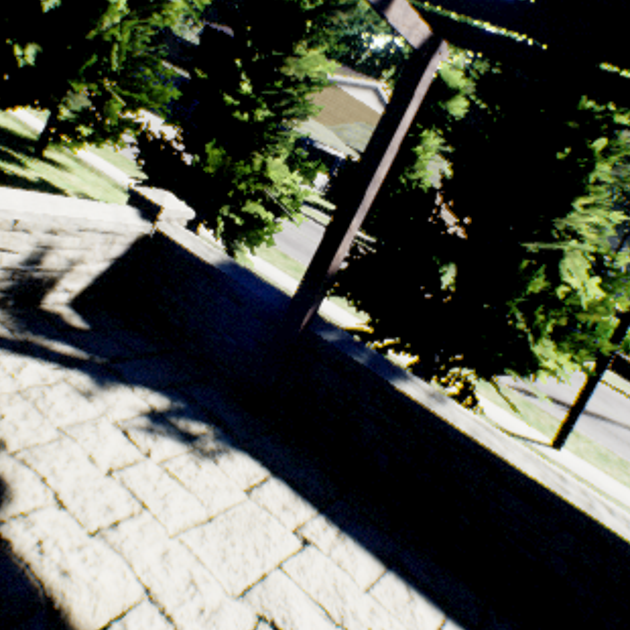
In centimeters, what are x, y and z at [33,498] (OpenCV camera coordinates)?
(-133, 84, 319)

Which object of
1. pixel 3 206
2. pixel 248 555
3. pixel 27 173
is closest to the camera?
pixel 248 555

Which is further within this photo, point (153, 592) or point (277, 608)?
point (277, 608)

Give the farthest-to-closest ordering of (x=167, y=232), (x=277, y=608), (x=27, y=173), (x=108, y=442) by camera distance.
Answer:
(x=27, y=173)
(x=167, y=232)
(x=108, y=442)
(x=277, y=608)

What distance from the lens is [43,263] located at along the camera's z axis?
4.75 meters

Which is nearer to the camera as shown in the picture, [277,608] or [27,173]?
[277,608]

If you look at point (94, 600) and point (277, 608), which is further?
point (277, 608)

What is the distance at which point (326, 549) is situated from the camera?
3.97 metres

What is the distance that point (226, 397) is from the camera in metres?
5.09

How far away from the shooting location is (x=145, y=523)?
3.42 metres

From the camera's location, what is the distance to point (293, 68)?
495 inches

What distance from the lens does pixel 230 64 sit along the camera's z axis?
477 inches

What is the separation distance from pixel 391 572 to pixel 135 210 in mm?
3335

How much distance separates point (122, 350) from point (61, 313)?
575 mm

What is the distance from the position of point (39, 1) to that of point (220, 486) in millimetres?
14119

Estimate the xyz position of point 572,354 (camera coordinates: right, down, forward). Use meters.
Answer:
(3.86, 0.53, 10.18)

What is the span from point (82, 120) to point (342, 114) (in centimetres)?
3680

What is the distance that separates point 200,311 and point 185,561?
2382 millimetres

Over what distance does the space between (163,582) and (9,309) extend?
98.1 inches

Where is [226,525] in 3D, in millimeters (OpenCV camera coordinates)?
(-484, 1101, 3721)

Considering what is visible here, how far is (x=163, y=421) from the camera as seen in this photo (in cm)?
435

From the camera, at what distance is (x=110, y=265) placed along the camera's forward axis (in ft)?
17.6

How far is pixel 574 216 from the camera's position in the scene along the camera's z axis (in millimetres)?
10413
